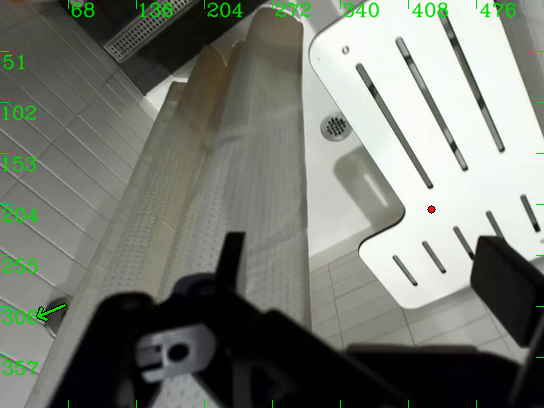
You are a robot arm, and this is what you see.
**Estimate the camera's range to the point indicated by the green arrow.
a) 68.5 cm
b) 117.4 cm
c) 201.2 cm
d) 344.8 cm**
a

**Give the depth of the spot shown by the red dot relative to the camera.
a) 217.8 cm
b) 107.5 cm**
b

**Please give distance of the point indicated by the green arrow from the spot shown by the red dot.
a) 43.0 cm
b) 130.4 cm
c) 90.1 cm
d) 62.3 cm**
c

